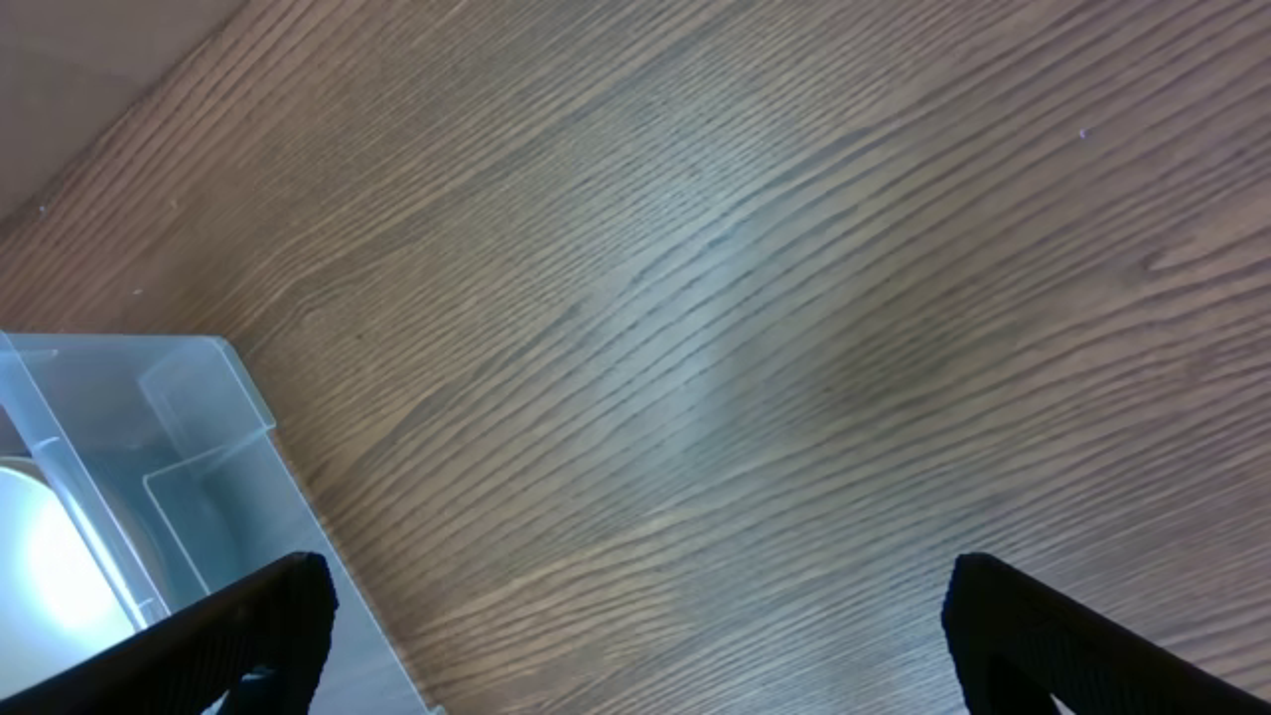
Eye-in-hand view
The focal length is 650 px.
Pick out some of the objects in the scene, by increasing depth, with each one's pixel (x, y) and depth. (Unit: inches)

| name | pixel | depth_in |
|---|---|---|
| clear plastic container | [159, 451] | 15.2 |
| white round object | [58, 610] | 15.7 |

